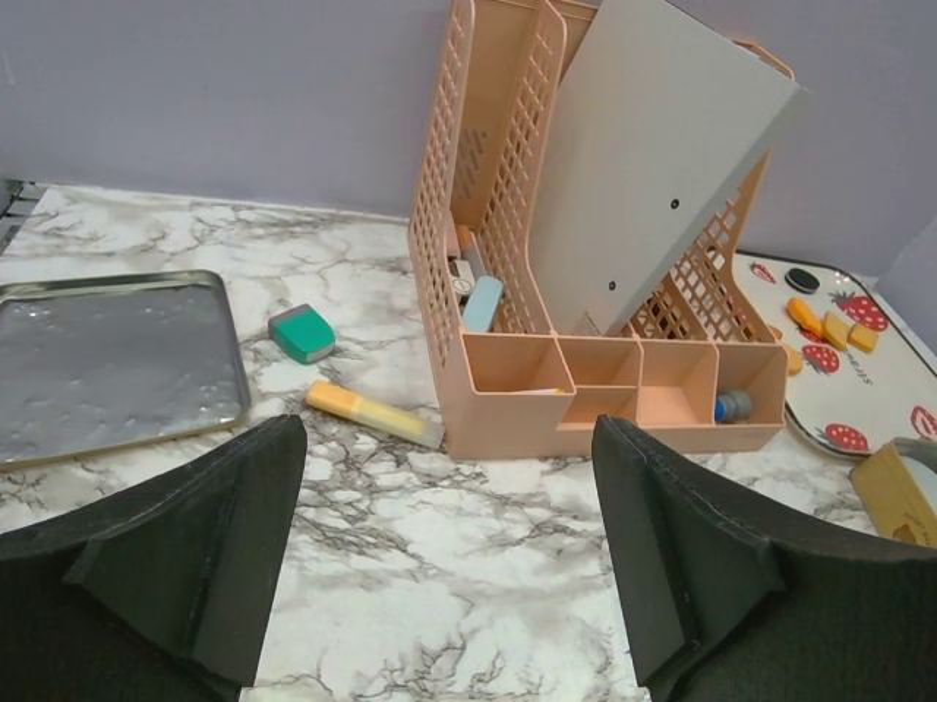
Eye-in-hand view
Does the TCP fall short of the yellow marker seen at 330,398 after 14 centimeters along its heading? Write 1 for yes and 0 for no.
1
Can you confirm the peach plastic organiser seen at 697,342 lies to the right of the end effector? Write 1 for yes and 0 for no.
1
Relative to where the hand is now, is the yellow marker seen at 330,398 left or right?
Left.
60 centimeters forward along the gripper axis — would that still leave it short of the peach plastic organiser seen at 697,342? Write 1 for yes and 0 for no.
0
